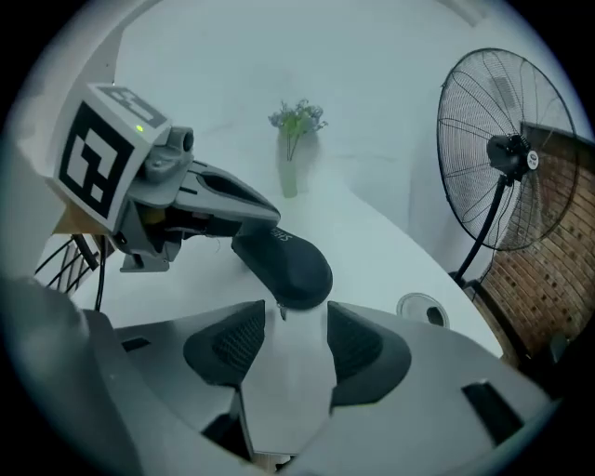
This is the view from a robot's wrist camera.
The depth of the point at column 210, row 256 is 24.0 cm.
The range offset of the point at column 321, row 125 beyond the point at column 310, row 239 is 9.4 cm.
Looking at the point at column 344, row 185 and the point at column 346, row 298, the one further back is the point at column 344, row 185.
